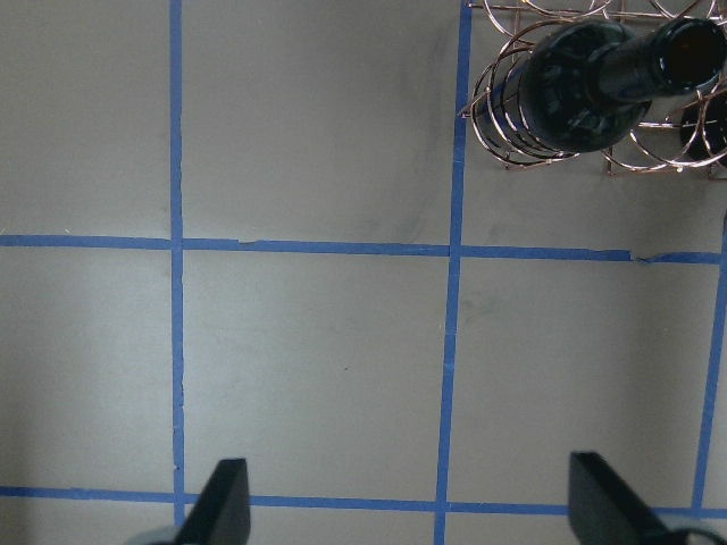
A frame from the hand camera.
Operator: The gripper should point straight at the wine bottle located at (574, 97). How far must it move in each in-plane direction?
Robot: The move is 3.8 inches to the right and 5.5 inches up.
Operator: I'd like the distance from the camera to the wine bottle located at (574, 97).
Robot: Roughly 10.7 inches.
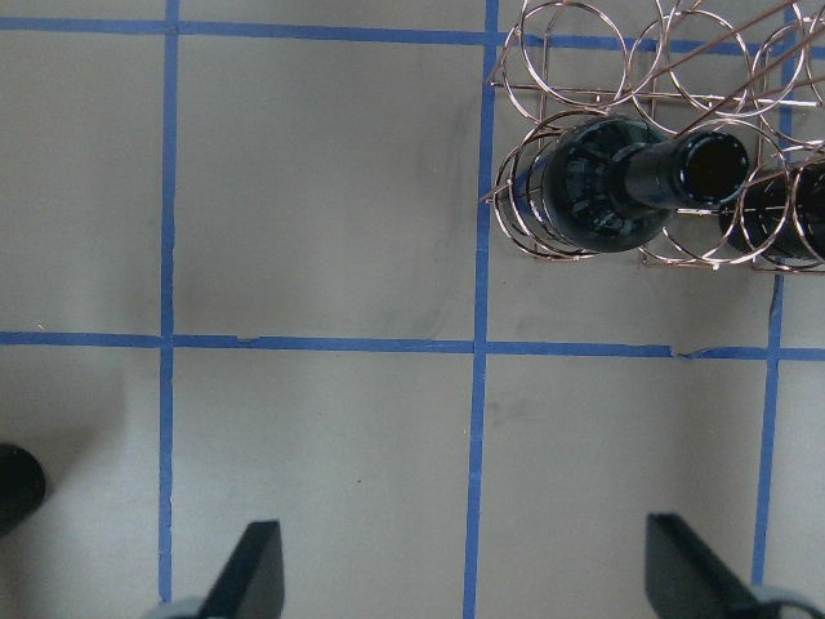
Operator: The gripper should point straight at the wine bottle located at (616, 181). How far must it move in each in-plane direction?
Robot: The move is 3.1 inches to the right and 4.2 inches up.
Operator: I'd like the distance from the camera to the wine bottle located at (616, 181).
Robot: Roughly 10.7 inches.
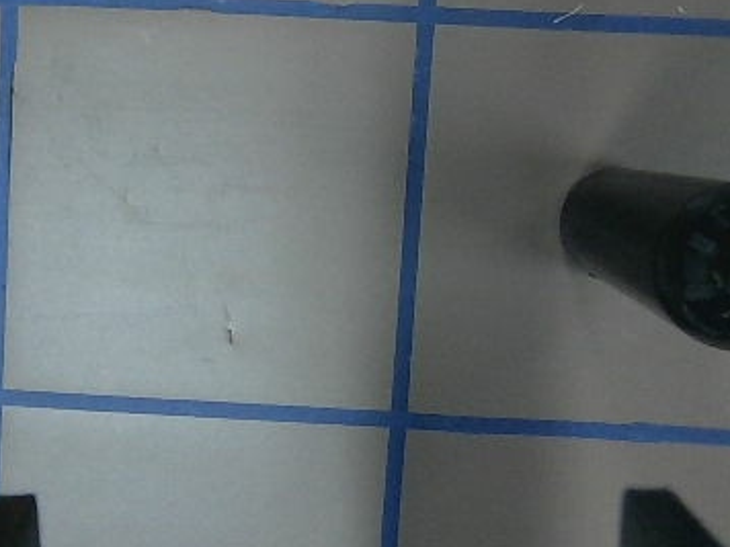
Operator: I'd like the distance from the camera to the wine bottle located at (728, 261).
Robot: Roughly 15.1 inches.
